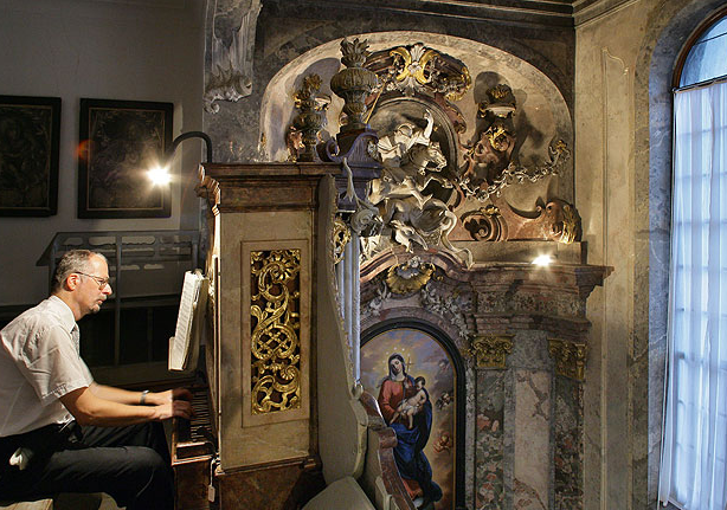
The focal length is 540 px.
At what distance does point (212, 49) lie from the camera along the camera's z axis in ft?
12.7

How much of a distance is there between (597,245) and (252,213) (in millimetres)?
3965

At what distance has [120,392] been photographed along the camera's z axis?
2.34m

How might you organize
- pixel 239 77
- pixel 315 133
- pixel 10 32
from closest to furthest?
1. pixel 315 133
2. pixel 239 77
3. pixel 10 32

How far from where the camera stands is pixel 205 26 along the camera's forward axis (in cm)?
391

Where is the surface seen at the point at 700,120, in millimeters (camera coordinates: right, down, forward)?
(2527, -1013, 4005)

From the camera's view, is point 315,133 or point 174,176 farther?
point 174,176

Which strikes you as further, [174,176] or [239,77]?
[174,176]

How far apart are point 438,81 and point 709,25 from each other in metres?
2.16

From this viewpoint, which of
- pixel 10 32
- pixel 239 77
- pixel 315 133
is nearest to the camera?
pixel 315 133

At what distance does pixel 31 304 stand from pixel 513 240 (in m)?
4.44

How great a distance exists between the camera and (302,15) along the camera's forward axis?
4268 millimetres

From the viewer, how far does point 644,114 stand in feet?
14.1

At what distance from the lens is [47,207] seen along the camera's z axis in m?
4.86

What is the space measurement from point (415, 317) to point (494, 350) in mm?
888

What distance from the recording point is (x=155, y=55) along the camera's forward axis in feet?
16.9

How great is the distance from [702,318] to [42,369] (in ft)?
13.8

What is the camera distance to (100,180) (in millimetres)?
5013

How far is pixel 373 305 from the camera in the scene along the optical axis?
5068mm

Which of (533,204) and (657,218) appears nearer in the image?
(657,218)

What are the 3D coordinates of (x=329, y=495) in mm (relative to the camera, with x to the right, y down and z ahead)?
(-91, 653, 1484)

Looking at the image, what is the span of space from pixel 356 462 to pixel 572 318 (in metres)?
4.03

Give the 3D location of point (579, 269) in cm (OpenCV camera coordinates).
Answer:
(188, 12, 468)
